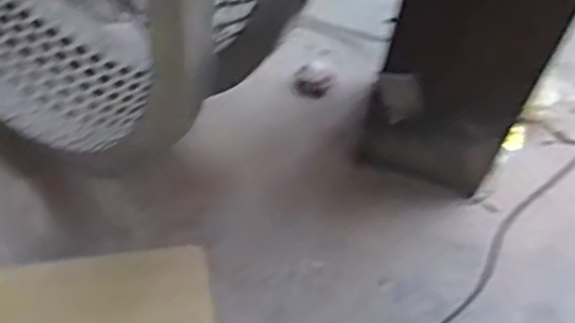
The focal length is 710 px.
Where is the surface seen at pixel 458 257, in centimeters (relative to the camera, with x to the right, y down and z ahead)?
(24.6, 14.2, 106.7)

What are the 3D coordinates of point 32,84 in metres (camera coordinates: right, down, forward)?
(-0.408, -0.125, 1.116)

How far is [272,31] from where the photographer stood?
0.896 metres

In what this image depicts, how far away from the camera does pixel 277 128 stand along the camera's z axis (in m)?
1.227

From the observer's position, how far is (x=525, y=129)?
1.227 metres

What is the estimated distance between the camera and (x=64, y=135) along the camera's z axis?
3.297 feet

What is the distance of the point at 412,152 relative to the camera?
42.91 inches

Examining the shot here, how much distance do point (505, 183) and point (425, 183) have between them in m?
0.156

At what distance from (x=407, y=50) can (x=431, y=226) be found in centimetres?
26.7

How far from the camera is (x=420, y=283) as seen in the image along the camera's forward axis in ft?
3.376

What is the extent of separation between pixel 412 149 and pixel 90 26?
1.845ft

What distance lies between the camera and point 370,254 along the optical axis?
1.043m

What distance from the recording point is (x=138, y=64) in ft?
3.678

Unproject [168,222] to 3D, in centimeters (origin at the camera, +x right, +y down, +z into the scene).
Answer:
(-17.6, 9.1, 104.0)

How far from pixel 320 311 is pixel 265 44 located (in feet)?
1.194

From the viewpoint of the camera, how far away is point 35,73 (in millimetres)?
1137
